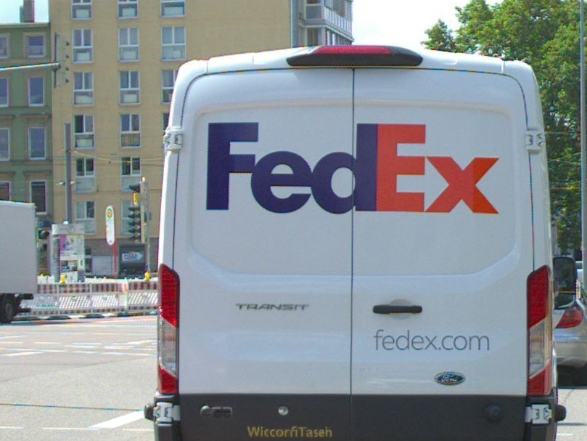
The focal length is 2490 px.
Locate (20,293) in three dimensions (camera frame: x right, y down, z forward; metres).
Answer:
(-6.75, 1.81, 62.08)

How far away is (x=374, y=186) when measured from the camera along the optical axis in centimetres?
1177

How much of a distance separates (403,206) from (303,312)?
2.25 ft

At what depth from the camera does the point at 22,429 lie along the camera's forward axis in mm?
21782

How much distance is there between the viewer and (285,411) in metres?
11.7

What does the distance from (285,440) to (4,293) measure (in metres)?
50.0

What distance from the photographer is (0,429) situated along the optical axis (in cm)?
2196

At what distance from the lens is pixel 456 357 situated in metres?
11.6

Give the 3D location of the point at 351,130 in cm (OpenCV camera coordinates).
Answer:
(28, -42, 1181)

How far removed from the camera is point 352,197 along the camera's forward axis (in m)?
11.8

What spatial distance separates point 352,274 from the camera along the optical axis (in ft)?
38.6

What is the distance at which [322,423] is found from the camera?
1180 cm

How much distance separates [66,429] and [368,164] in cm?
1068

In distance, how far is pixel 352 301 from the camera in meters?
11.7

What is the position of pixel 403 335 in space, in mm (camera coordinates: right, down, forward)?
(518, 537, 11705)
